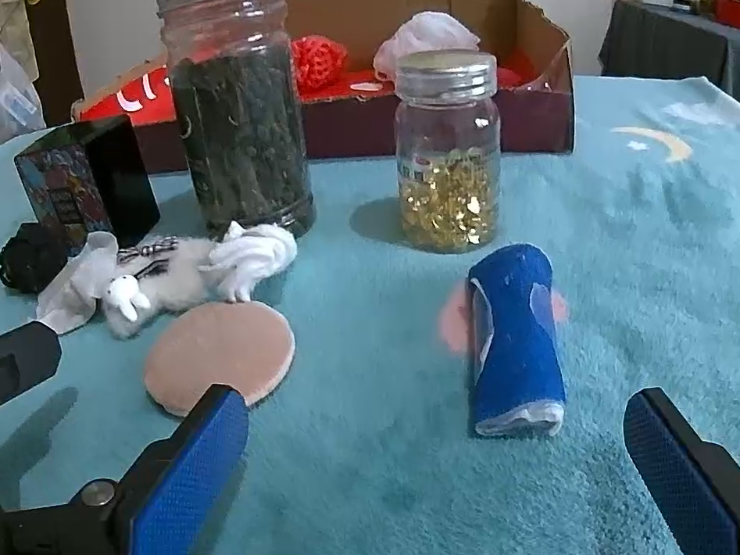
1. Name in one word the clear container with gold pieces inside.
Jar
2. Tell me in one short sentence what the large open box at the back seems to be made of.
It seems to be made of cardboard.
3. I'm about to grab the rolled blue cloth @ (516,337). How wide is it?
0.028 m
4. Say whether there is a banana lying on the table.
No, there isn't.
